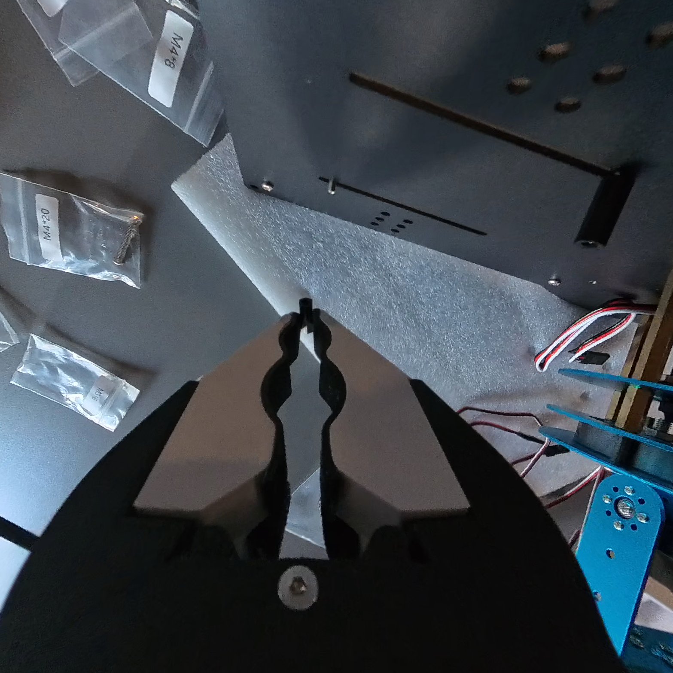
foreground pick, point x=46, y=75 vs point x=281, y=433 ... Point x=281, y=433.
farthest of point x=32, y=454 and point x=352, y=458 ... Point x=32, y=454.
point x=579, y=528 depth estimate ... 0.297 m.
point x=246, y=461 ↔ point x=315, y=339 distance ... 0.062 m.
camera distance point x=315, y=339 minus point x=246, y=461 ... 0.056 m.
